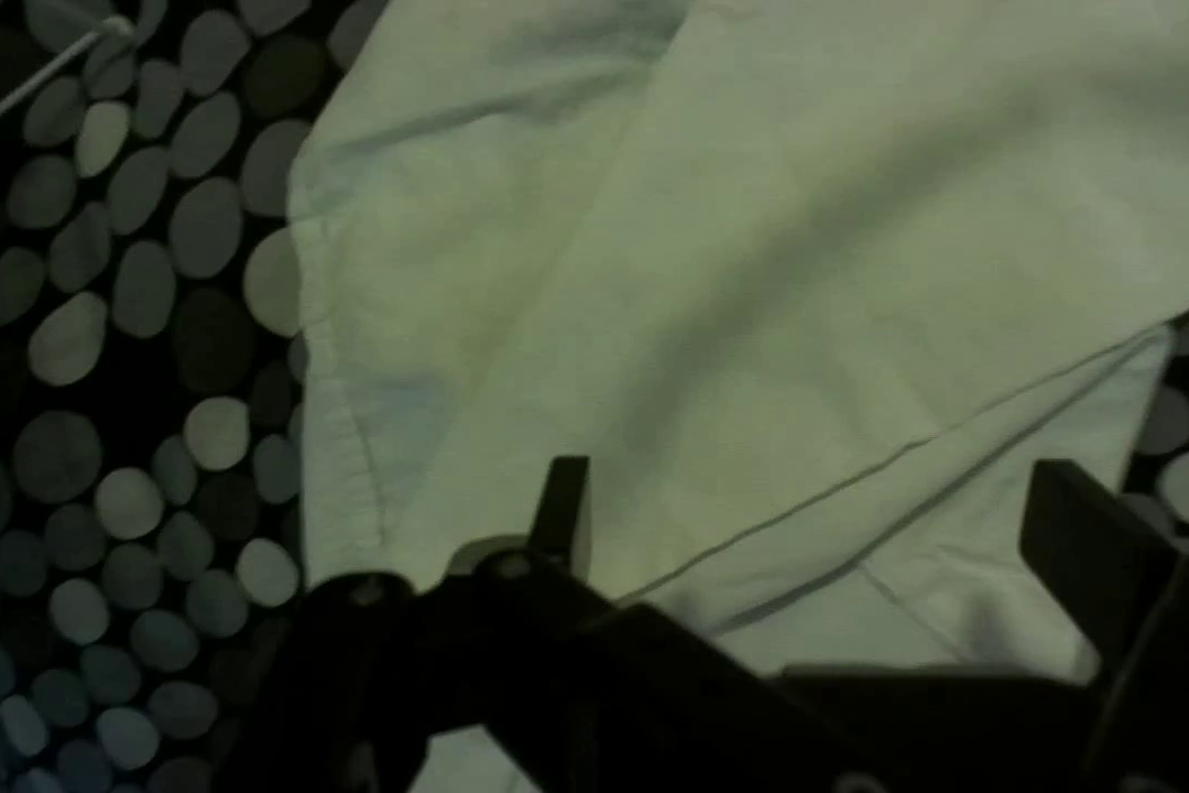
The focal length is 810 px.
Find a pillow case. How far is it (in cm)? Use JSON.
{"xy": [824, 274], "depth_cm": 29.3}
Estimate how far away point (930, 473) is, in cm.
27.4
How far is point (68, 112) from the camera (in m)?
0.423
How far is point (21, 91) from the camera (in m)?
0.425
